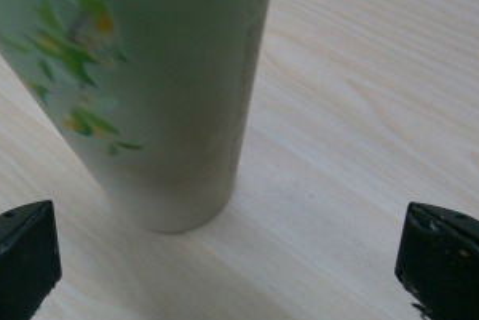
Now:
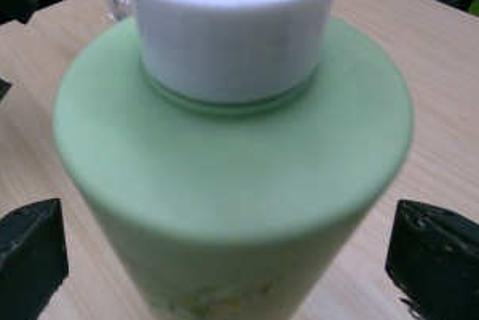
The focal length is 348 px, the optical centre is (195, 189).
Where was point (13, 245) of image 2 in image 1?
on the gripper
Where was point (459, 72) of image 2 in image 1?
out of view
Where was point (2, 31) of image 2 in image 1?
out of view
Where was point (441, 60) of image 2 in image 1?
out of view
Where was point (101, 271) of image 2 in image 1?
out of view
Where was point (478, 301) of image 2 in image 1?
on the gripper
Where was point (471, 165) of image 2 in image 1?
out of view
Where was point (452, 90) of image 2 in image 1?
out of view
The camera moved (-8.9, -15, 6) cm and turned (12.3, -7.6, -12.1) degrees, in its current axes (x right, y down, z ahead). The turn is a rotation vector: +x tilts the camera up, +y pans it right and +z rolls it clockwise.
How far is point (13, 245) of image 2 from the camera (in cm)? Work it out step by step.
Match in image 1: it moves with the camera, so can't triangulate
Depth by eye ≈ 6.9 cm
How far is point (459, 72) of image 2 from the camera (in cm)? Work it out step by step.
Match in image 1: out of view, so can't triangulate
Depth by eye ≈ 35.2 cm
